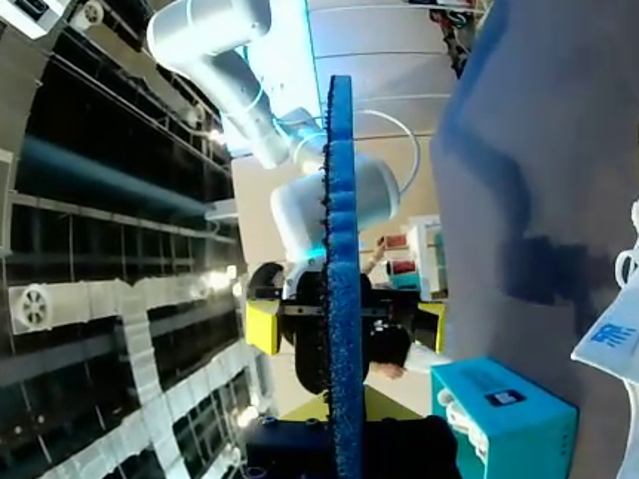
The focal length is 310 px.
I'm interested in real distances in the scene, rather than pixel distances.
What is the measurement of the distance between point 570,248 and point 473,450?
575mm

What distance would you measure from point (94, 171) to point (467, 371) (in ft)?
17.66

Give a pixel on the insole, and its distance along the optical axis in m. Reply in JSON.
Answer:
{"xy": [340, 347], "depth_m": 0.064}

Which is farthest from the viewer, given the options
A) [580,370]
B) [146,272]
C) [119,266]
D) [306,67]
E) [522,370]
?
[146,272]

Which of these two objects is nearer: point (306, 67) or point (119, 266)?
point (306, 67)

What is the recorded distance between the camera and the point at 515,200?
0.45m

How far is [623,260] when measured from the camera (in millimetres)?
124

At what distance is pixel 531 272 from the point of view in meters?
0.41

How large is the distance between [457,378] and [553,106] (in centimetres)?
48.9

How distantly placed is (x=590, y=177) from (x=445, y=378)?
1.445ft

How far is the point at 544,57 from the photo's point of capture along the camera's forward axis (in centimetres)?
28.1

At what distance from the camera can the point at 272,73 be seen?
69.03 inches

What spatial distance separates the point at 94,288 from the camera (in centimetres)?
405.6

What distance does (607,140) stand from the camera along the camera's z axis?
20.8cm

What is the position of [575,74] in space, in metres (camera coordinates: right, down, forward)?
(0.283, -0.202, 0.231)

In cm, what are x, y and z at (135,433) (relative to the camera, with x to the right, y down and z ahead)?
(-329.8, 318.0, 393.2)

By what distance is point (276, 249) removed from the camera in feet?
7.57

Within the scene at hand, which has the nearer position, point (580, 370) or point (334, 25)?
point (580, 370)
